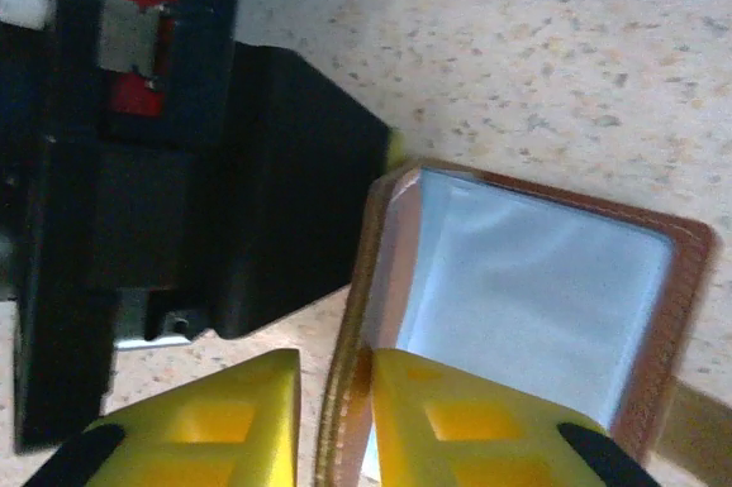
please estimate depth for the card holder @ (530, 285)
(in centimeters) 14.6 cm
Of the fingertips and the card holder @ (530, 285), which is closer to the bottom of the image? the fingertips
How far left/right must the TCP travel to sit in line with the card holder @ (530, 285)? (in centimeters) 5.8 cm right
